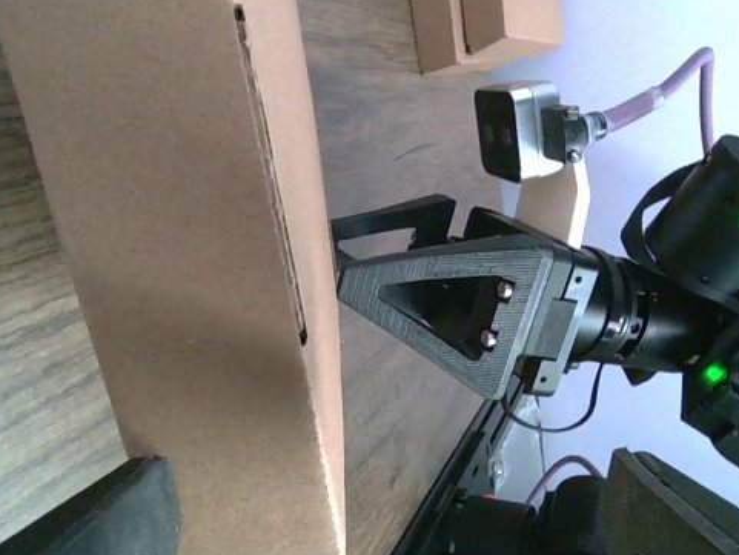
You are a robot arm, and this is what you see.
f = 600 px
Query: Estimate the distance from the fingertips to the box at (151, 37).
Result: 3.0 in.
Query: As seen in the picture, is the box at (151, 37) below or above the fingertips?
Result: Above.
